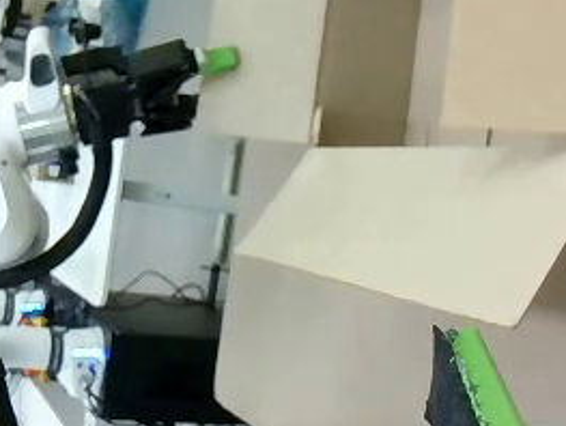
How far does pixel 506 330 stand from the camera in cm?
61.6

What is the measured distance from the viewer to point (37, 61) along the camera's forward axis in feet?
2.308

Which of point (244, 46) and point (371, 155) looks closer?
point (371, 155)

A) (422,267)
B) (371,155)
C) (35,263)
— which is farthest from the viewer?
(35,263)

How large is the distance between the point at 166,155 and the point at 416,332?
288.9 cm

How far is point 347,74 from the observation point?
2.403 ft

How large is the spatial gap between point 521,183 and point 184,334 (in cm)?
157.0

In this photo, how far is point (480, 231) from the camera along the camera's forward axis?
463 mm

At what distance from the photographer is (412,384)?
709 mm

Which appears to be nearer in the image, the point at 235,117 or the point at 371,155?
the point at 371,155

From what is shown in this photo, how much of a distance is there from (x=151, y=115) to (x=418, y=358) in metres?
0.358

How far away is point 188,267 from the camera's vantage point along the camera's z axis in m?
3.173

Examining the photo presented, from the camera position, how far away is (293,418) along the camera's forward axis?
0.878 metres

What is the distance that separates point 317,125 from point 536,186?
0.966ft

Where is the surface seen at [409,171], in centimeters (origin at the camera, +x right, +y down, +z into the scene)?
(9.5, -3.1, 58.2)

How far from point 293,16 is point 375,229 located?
28.2 cm

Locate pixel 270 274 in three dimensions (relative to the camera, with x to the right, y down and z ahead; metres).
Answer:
(-0.015, 0.076, 0.978)

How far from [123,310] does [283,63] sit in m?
1.423

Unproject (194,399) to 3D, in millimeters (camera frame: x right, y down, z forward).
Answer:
(-217, 472, 1944)

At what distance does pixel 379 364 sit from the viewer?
0.757 metres

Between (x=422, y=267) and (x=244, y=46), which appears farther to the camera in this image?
(x=244, y=46)

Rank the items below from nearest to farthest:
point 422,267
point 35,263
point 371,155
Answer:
point 422,267, point 371,155, point 35,263

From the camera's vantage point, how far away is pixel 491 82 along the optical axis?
1.567 ft
